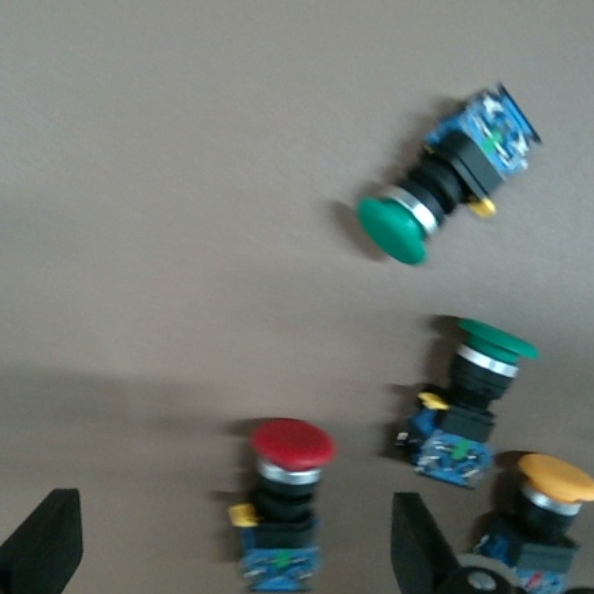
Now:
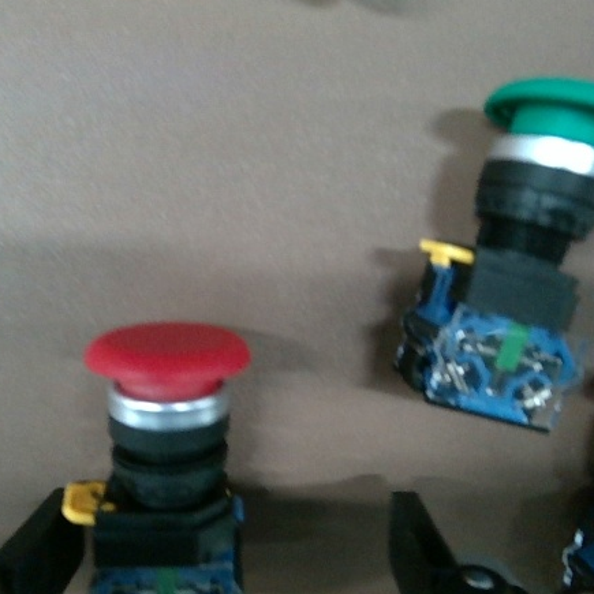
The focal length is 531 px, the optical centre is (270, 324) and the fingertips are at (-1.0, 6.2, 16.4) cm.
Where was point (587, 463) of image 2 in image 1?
[492, 499]
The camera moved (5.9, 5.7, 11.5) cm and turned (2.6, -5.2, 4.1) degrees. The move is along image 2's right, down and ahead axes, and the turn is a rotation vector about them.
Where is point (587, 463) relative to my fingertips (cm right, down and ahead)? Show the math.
Same point in image 1: (492, 499)
Lens distortion: small
Corrected for the turn = (492, 499) rotated by (-2.6, 5.2, -4.1) degrees = (569, 516)
Shift in y = 516 - 463 = 53 px
Pixels from centre = 516 - 324 = 192 px
Depth = (focal length × move down - pixels from centre × move ahead) / shift = (531 × 5.7 - 192 × 11.5) / 53 = (3026.7 - 2208) / 53 = 818.7 / 53 = 15.4 cm
Right of the camera ≈ 9.3 cm
Down from the camera ≈ 4.1 cm
From the fingertips = (right, down, depth) - fingertips = (9.3, 4.1, 15.4) - (-1.0, 6.2, 16.4) = (10.3, -2.1, -1.0) cm
Between the fingers? no
